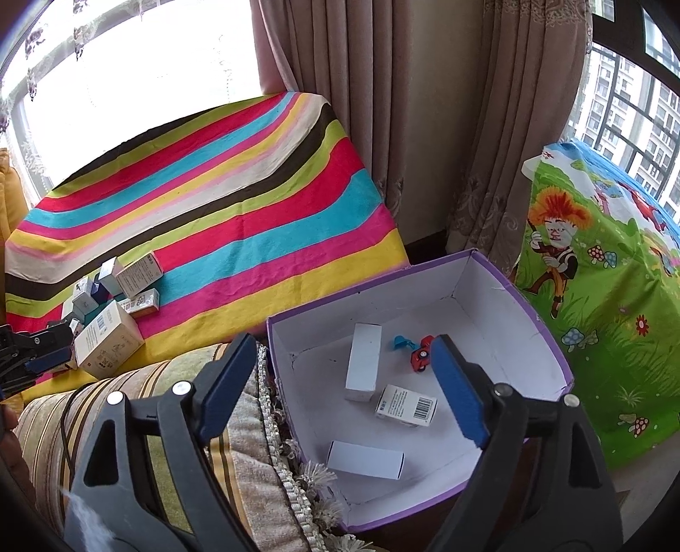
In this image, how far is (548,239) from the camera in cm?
37.2

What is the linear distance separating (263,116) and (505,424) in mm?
711

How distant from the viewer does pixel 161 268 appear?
0.34 m

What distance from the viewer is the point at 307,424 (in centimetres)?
27.0

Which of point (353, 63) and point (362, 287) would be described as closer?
point (362, 287)

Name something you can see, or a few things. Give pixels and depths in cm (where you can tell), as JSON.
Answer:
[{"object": "purple box", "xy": [548, 340], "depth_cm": 24.3}, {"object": "tall carton", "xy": [362, 361], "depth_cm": 28.7}, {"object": "green cartoon-printed cover", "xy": [604, 297]}, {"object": "small red toy", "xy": [421, 355], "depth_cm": 32.3}]

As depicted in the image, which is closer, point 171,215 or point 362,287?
point 362,287

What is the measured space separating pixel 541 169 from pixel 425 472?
513 millimetres

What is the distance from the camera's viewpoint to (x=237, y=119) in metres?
0.57

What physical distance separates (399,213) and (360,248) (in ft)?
1.91

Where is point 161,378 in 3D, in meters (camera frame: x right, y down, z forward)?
(-0.163, 0.101, 0.176)

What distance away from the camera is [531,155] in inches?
22.01

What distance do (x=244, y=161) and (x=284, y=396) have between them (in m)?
0.48

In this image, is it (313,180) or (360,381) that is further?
(313,180)

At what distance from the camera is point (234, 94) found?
1.848 ft

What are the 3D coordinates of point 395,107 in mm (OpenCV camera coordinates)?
(133, -404, 574)

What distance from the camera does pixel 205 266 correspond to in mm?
338

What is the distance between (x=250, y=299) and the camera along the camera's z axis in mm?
301
